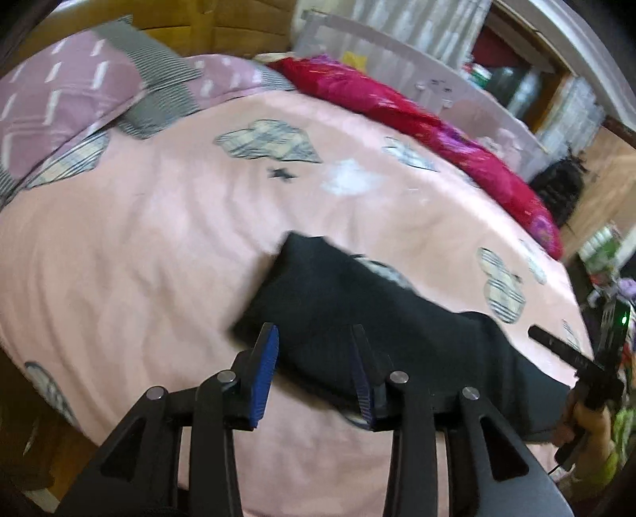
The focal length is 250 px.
camera range to the spot at (214,240) (inches):
9.7
the spot at (406,352) depth estimate (inches):
8.3
depth difference (the spot at (490,134) farther than the spot at (504,285)) (inches):
30.4
nearer to lens (the spot at (399,86) / the spot at (336,156)):
spot at (336,156)
